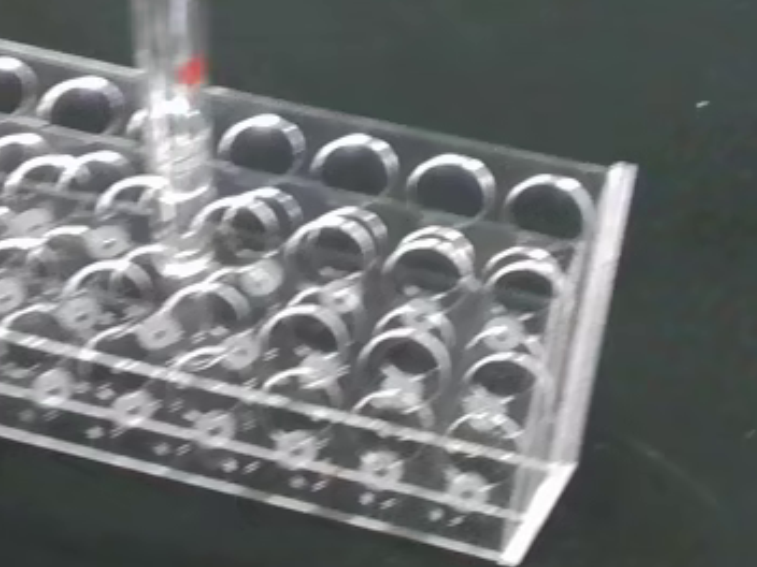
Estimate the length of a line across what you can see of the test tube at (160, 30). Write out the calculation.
Physical size ≈ 1.6 cm
Edges: (134, 30), (205, 30)
Size in pixels = 205 − 134 = 71 px
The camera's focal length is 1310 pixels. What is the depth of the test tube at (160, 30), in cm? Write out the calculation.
Depth = focal length × physical size ÷ size in pixels = 1310 × 1.6 ÷ 71 = 29.5 cm
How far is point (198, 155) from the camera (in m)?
0.333
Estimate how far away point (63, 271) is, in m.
0.376
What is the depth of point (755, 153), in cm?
40.9
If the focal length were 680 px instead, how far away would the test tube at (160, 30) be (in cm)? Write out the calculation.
Depth = focal length × physical size ÷ size in pixels = 680 × 1.6 ÷ 71 = 15.3 cm
